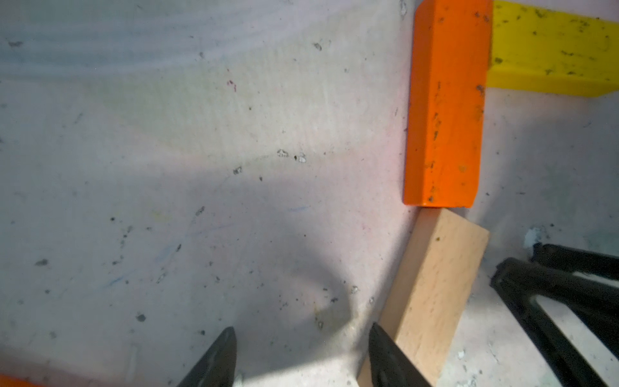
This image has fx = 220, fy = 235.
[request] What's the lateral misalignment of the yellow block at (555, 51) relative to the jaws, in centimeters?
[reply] 11.7 centimeters right
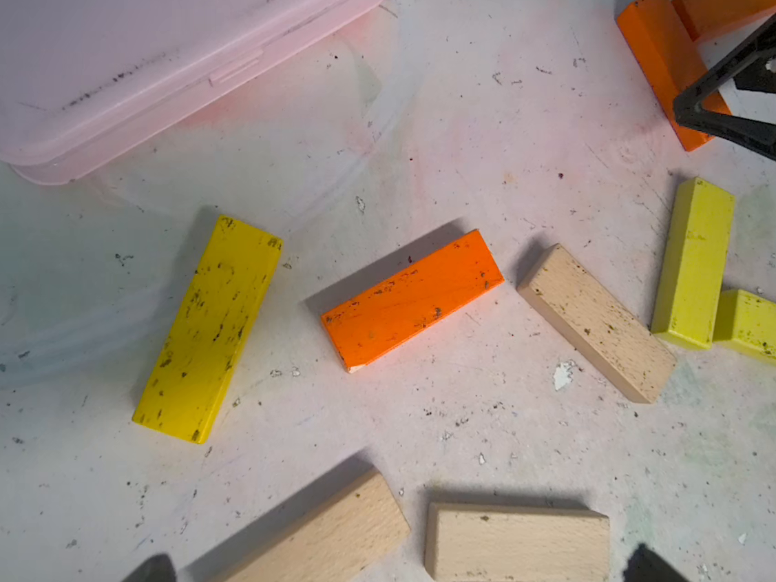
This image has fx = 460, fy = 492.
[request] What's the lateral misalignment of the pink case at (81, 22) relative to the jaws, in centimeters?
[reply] 12.8 centimeters left
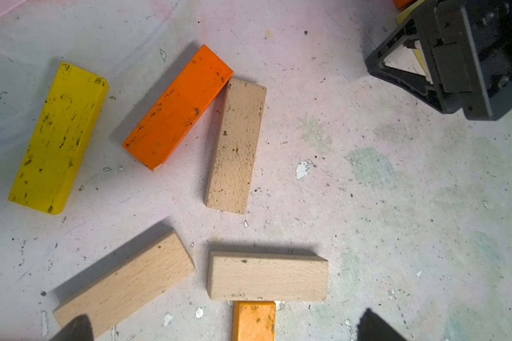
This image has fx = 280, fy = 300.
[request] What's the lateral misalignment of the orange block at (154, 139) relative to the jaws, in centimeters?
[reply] 4.8 centimeters left
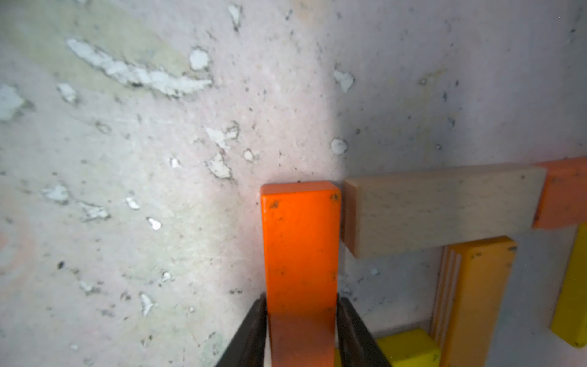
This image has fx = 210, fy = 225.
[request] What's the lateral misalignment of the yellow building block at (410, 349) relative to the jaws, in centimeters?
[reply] 6.1 centimeters right
